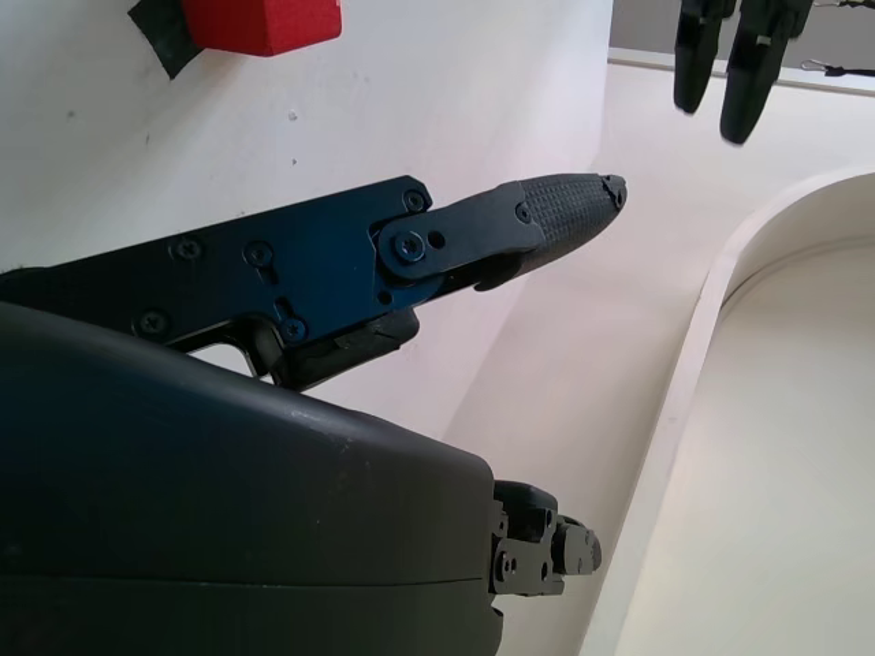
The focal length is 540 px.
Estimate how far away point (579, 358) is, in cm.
83.9
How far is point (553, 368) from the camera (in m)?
0.837
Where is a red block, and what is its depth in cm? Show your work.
Position in the image: (265, 28)
Opposite edges: (189, 28), (341, 28)
Size in the image = 341 - 189 = 152 px
Actual size ~ 6.4 cm
Distance from the camera = focal length * actual size / size in the image = 540 * 6.4 / 152 = 22.7 cm
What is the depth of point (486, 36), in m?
0.469
